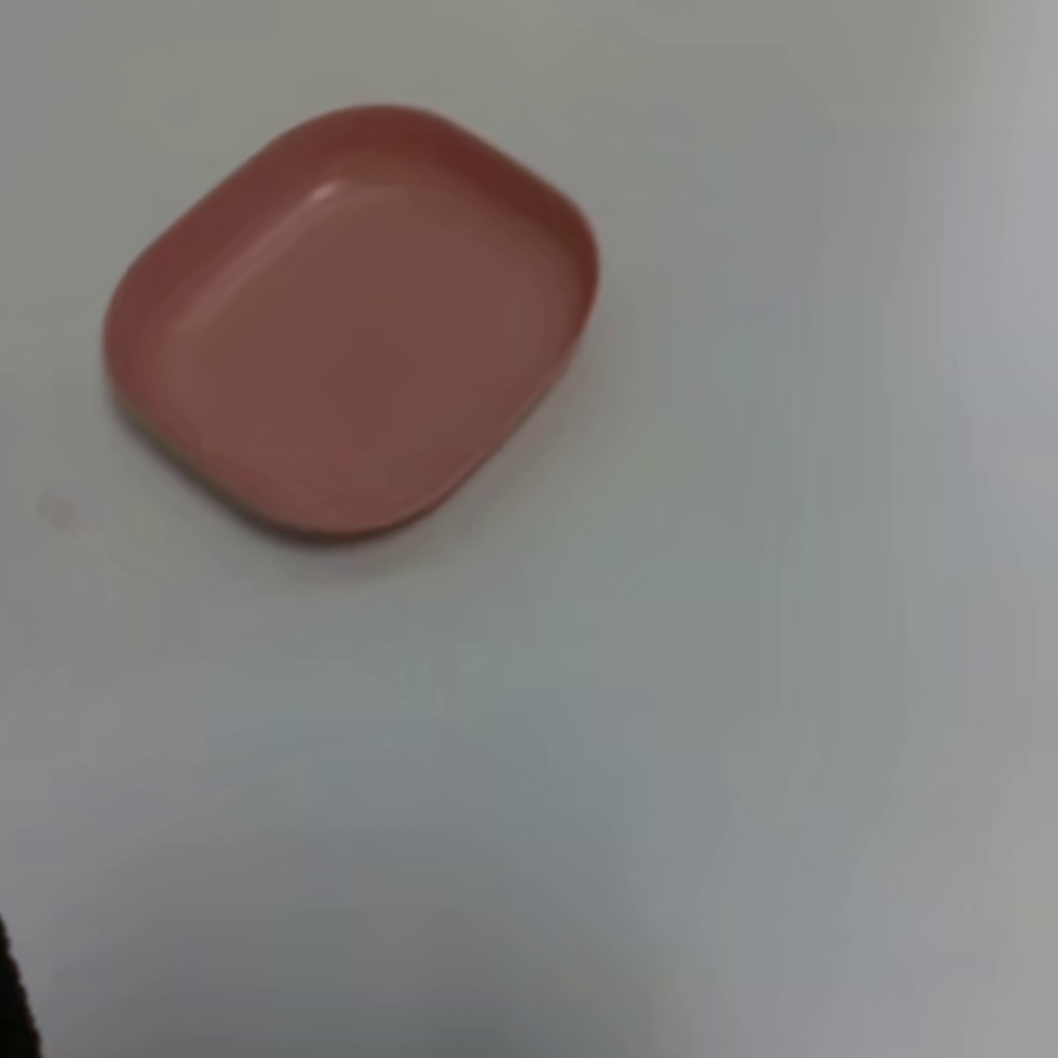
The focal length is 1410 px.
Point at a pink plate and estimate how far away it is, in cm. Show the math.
Location: (350, 317)
Edge pixels: (195, 477), (511, 160)
Size in pixels = sqrt((511 - 195)^2 + (477 - 160)^2) = 448 px
Physical size: about 14.7 cm
Depth = focal length * physical size / size in pixels = 1410 * 14.7 / 448 = 46.3 cm
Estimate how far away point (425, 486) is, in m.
0.413
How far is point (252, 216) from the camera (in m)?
0.467
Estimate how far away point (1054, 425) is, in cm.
41.1
